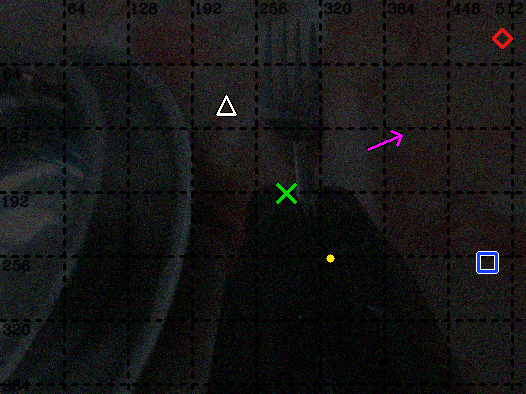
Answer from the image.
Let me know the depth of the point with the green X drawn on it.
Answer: 9.6 cm
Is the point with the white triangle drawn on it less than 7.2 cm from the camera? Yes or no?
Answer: No
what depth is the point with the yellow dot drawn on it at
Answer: 6.5 cm
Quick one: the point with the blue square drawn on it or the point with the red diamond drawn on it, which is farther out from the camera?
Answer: The point with the red diamond drawn on it
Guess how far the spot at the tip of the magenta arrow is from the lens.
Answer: 12.0 cm
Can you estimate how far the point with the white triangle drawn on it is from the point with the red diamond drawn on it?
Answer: 11.4 cm
